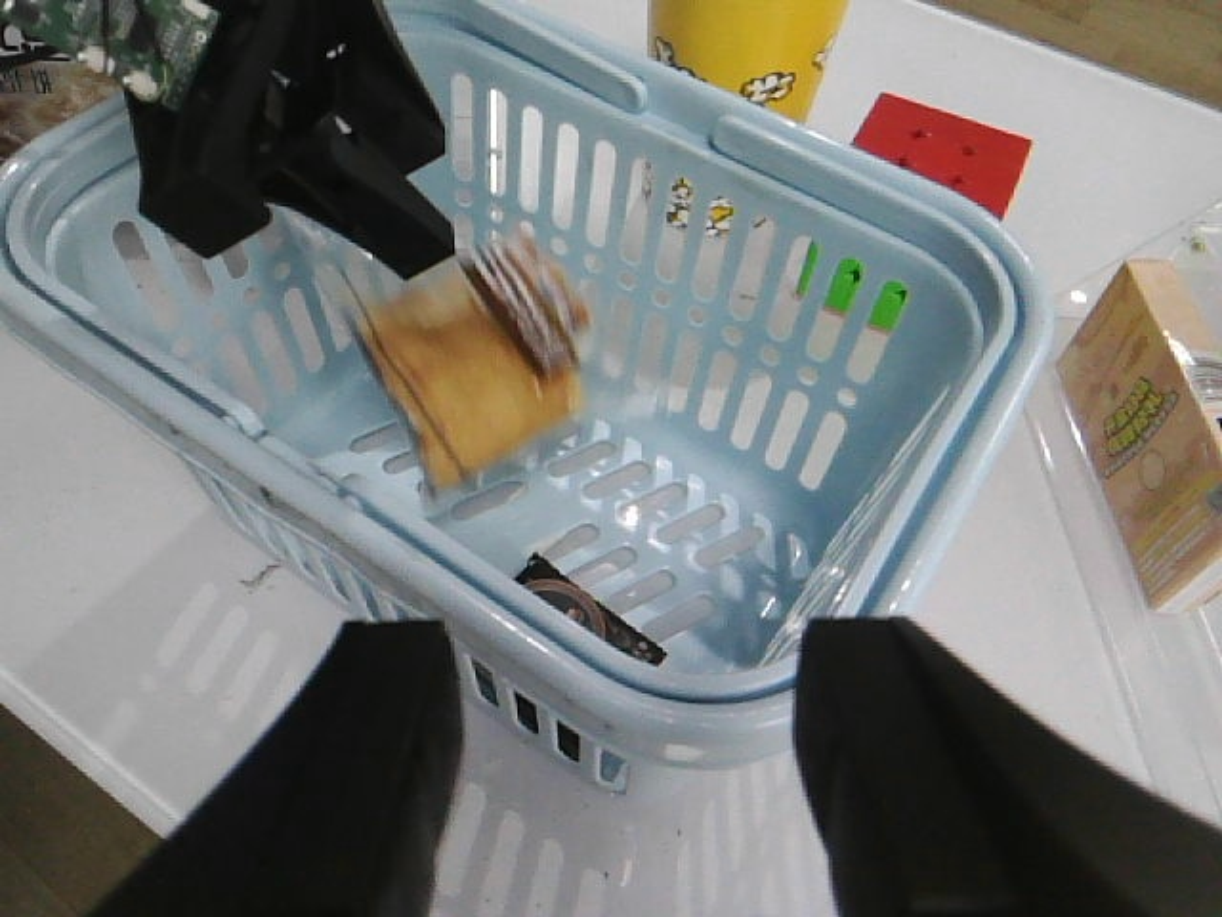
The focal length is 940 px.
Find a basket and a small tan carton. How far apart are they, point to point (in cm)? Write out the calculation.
Basket: pixel (816, 344), depth ≈ 40.2 cm
Small tan carton: pixel (1138, 367), depth ≈ 46.4 cm
Gap across the image ≈ 17.1 cm
Depth gap = 46.4 - 40.2 = 6.2 cm
Distance = √(gap across the image² + depth gap²) = √(17.1² + 6.2²) = 18.2 cm
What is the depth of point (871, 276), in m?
0.36
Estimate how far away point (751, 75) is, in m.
0.49
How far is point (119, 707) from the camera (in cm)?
39.7
